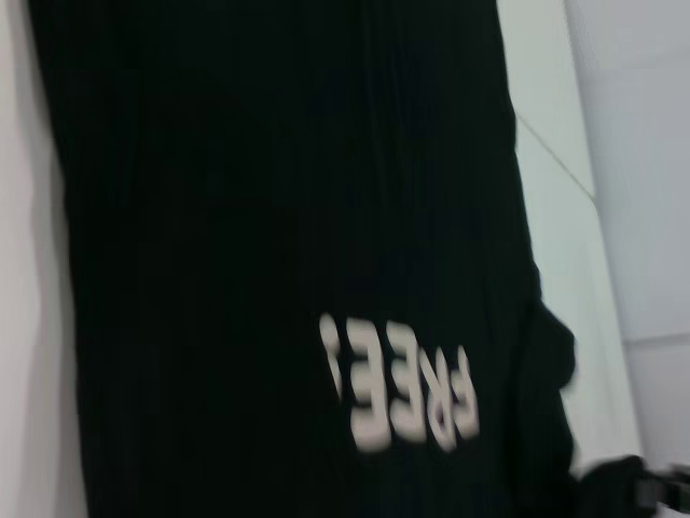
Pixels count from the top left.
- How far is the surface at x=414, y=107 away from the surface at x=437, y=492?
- 23.6 cm.
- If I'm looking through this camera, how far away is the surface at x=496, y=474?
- 43.0 cm.
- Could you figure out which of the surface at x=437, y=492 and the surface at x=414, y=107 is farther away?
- The surface at x=414, y=107.
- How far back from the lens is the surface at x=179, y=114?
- 23.8 cm.
